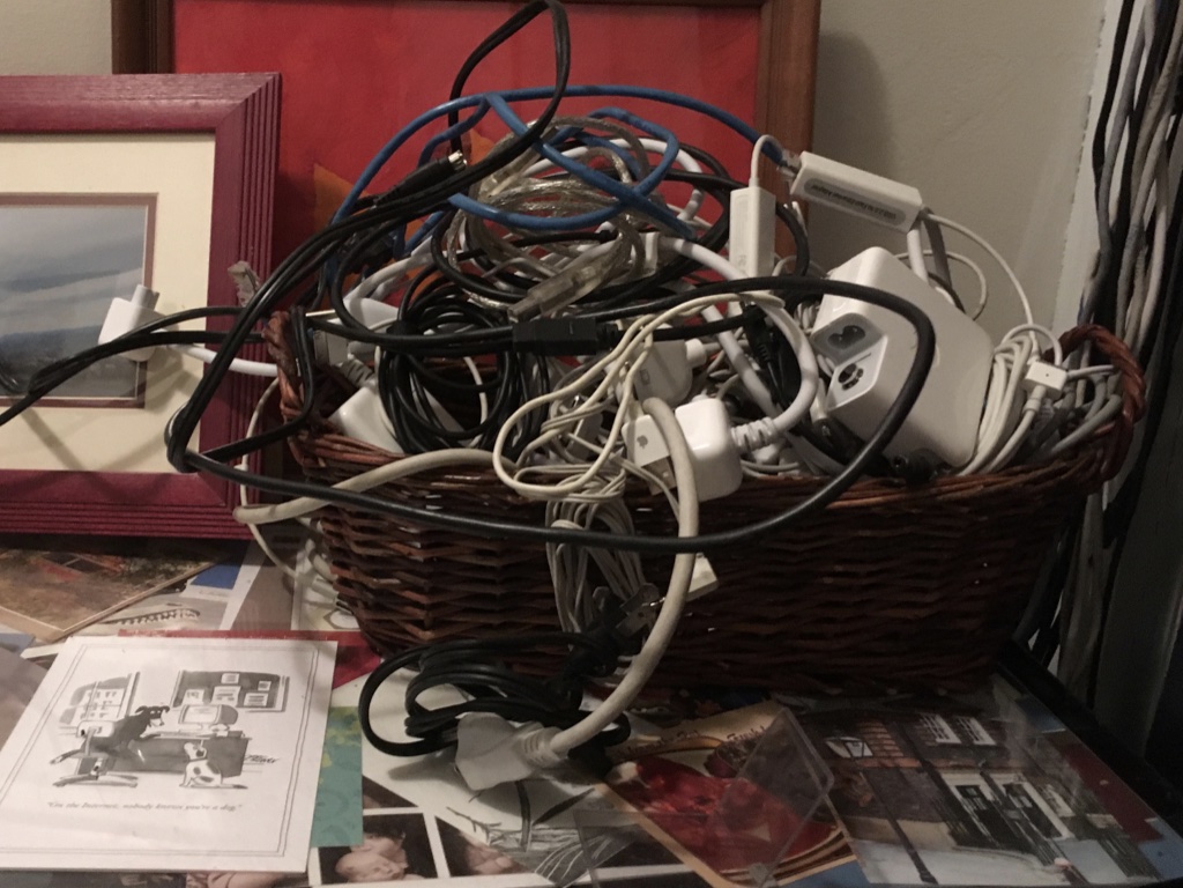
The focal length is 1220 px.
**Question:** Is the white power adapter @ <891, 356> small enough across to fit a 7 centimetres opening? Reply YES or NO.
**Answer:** NO

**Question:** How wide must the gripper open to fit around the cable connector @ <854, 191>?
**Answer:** The cable connector @ <854, 191> measures 2.3 centimetres across.

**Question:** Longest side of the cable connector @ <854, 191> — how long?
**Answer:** The overall length of the cable connector @ <854, 191> works out to 7.1 centimetres.

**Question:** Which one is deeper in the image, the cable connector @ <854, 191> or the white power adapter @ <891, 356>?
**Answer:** Of the two, the white power adapter @ <891, 356> and the cable connector @ <854, 191>, the farther is the cable connector.

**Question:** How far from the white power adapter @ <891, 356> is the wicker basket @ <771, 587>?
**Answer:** In the real scene, the wicker basket @ <771, 587> and the white power adapter @ <891, 356> are separated by 11.9 centimetres, point to point.

